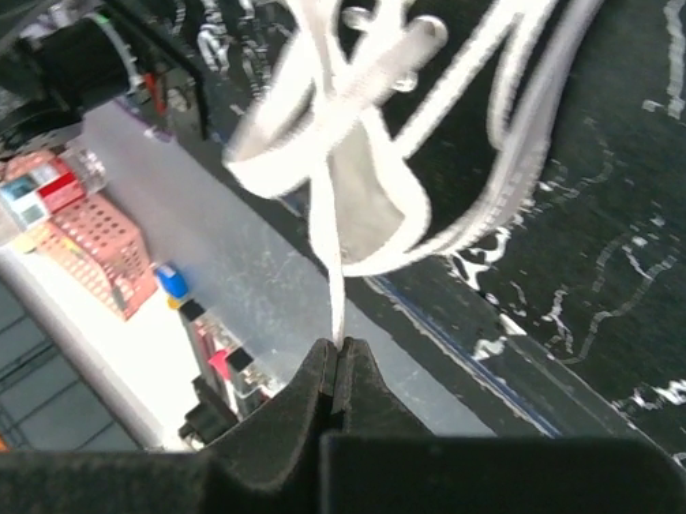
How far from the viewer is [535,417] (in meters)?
0.36

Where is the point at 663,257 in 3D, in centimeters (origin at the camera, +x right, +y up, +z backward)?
(12.6, 0.0, -22.6)

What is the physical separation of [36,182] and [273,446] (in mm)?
805

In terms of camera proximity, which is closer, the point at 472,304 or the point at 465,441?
the point at 465,441

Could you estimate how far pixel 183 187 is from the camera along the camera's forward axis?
611mm

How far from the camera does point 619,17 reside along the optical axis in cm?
18.7

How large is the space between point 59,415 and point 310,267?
214.7 cm

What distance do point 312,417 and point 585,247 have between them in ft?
0.65

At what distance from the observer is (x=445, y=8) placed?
0.777 feet

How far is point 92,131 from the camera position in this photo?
74.9 cm

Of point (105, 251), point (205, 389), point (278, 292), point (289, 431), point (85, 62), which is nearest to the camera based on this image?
point (289, 431)

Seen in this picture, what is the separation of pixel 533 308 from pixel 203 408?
0.88 meters

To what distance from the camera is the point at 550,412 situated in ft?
1.15

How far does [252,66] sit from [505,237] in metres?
0.19

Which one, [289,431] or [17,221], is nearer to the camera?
[289,431]

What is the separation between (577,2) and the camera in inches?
7.65

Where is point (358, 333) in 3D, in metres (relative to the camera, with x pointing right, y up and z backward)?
(0.013, -0.065, -0.497)

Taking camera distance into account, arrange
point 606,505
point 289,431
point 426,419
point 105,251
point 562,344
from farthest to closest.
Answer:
1. point 105,251
2. point 426,419
3. point 562,344
4. point 289,431
5. point 606,505

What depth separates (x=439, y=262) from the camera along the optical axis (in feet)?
1.13

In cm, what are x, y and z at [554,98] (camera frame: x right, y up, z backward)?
(8.0, 6.0, -22.2)

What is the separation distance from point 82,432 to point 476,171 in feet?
7.63

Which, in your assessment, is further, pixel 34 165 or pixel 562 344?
pixel 34 165

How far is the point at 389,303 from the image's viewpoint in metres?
0.42
